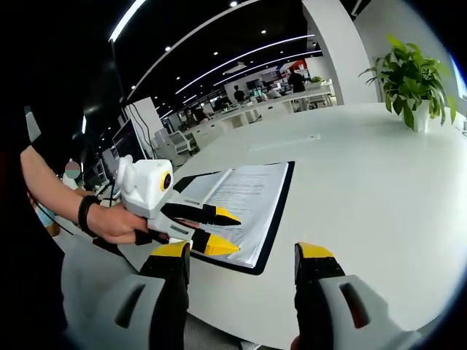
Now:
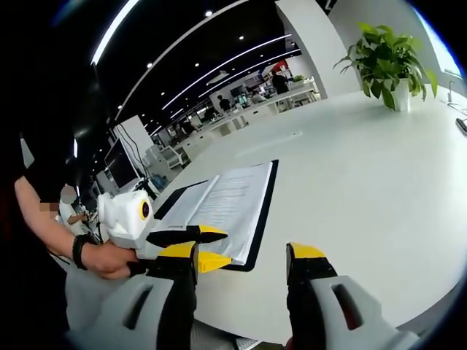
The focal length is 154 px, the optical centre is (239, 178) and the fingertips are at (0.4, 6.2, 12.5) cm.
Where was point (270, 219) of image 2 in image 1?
[283, 223]
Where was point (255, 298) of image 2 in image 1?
[262, 302]
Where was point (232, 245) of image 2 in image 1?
[242, 247]
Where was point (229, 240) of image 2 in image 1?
[240, 241]
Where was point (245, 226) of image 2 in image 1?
[257, 227]
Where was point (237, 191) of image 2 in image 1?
[250, 189]
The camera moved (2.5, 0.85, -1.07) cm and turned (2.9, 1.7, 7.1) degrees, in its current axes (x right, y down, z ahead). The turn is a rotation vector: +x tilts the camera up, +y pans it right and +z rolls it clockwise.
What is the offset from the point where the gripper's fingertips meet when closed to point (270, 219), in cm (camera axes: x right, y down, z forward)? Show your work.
Match in image 1: (283, 223)
Lens distortion: too large to triangulate
Depth by eye ≈ 25.4 cm
Right of the camera ≈ 5.2 cm
Down from the camera ≈ 7.1 cm
From the fingertips = (right, down, depth) - fingertips = (5.2, 7.1, 25.4) - (0.4, 6.2, 12.5) = (4.8, 0.9, 12.9) cm
If I closed now, would that point be between the fingertips? no
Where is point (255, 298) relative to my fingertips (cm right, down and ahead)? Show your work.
Match in image 1: (262, 302)
Lens distortion: too large to triangulate
Depth by eye ≈ 14.6 cm
Right of the camera ≈ 1.9 cm
Down from the camera ≈ 14.7 cm
From the fingertips = (right, down, depth) - fingertips = (1.9, 14.7, 14.6) - (0.4, 6.2, 12.5) = (1.5, 8.5, 2.1) cm
If I closed now, would that point be between the fingertips? no
